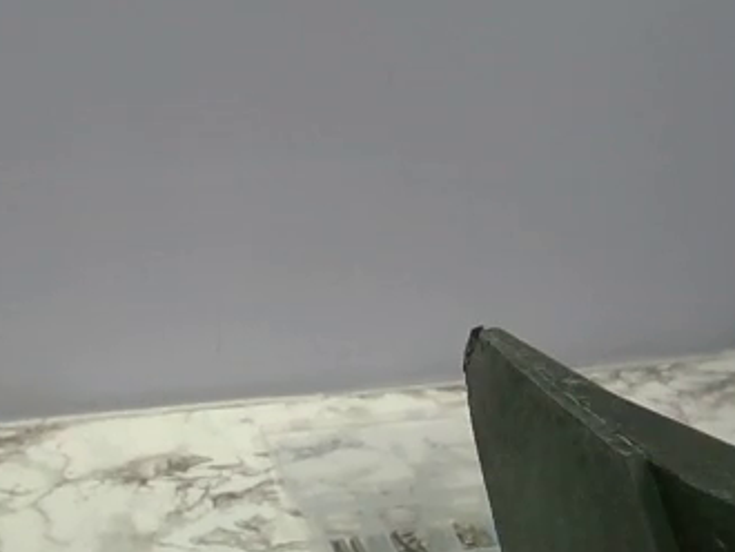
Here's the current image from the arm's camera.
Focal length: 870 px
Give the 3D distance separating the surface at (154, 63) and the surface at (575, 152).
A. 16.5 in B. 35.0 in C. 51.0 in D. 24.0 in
A
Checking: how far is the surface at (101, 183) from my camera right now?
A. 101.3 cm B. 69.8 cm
B
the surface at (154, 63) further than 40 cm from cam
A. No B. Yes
B
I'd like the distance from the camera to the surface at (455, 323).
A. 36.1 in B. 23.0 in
A
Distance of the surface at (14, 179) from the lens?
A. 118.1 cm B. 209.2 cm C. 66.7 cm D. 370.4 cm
C
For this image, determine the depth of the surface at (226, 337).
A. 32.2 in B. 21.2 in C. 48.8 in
A
